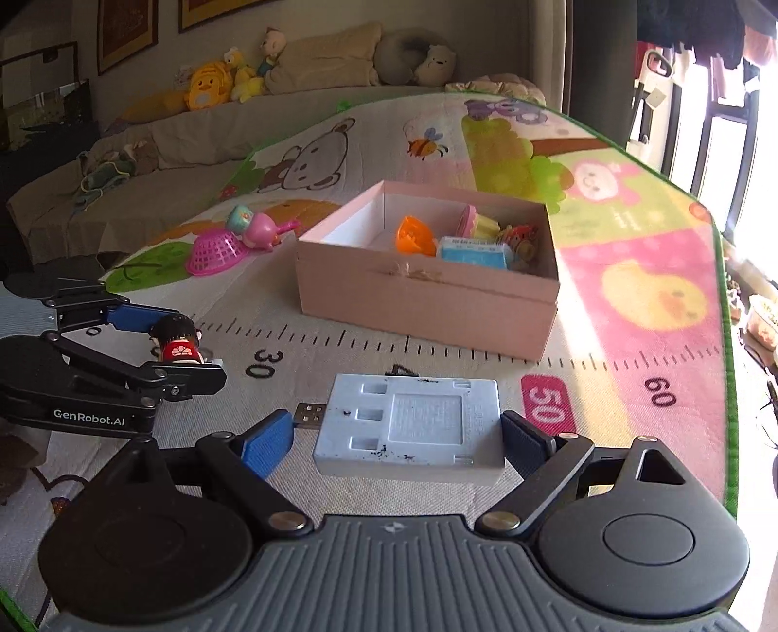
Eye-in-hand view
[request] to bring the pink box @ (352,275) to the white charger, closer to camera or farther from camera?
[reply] closer
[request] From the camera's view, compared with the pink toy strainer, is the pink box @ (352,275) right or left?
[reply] right
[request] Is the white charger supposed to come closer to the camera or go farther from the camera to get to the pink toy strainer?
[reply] farther
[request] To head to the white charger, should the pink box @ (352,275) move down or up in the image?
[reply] down
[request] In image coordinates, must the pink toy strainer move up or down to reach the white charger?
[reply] down
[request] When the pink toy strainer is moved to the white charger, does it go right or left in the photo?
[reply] right
